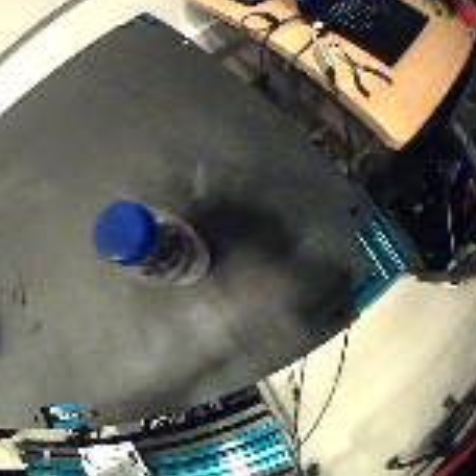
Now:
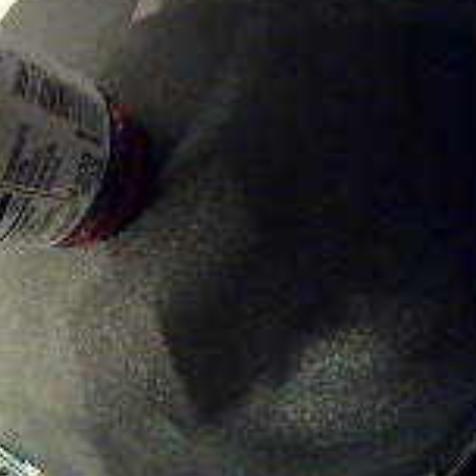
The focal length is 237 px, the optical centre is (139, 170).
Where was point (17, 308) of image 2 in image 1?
[147, 318]
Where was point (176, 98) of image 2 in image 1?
[217, 235]
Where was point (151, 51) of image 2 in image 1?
[205, 214]
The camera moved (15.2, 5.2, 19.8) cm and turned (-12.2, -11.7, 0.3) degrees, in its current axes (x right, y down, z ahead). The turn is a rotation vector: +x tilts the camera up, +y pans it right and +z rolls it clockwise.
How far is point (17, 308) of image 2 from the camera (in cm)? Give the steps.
In image 1: (147, 318)
Lens distortion: too large to triangulate
Estimated depth ≈ 12.4 cm
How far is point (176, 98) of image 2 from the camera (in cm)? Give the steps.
In image 1: (217, 235)
Lens distortion: small
With the camera's turn undone = (217, 235) rotated by (12.2, 11.7, -0.3) degrees = (272, 186)
Parallax in x = 272 - 176 = 96 px
Pixels from centre = 272 - 139 = 133 px
Depth = (focal length * move right - pixels from centre * move ahead) / parallax = (237 * 15.2 - 133 * 19.8) / 96 = (3602.4 - 2633.4) / 96 = 969 / 96 = 10.1 cm
